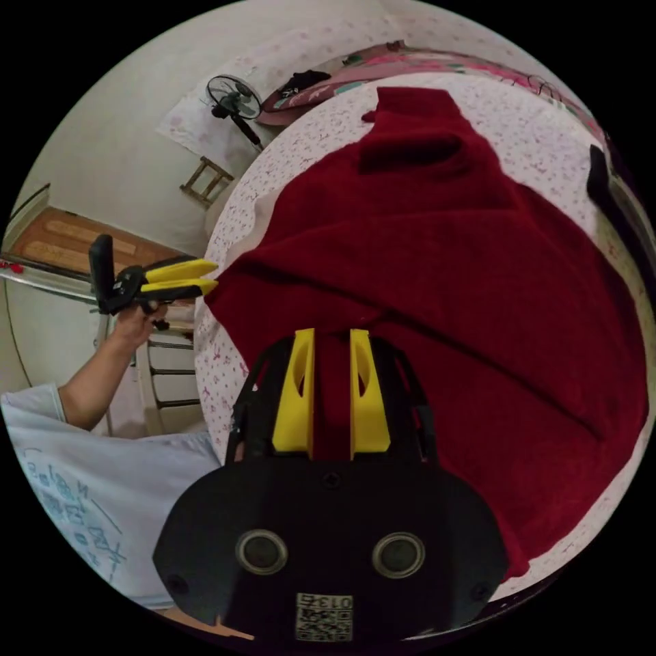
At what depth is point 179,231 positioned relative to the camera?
1.33 metres

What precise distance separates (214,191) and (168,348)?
1.46 m

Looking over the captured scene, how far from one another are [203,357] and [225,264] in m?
0.20

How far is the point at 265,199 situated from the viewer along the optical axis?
1.066 feet

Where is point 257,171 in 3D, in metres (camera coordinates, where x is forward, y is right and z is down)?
(0.392, -0.197, -0.440)

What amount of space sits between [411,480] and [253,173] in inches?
25.74

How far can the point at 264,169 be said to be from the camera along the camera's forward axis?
0.37 metres

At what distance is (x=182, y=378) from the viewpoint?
0.60 meters

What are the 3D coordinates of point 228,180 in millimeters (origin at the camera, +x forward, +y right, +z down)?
(1189, -858, -1297)

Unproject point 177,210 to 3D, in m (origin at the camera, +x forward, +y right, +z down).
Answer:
(1.169, -1.351, -1.087)

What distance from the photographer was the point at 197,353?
1.225 feet

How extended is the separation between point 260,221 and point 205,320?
0.784 feet

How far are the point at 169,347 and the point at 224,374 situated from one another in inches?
22.78

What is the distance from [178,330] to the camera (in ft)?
2.25

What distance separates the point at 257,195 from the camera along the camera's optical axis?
0.35m

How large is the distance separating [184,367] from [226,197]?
53.26 inches

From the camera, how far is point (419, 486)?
41 millimetres

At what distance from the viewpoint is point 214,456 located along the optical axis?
0.30 m
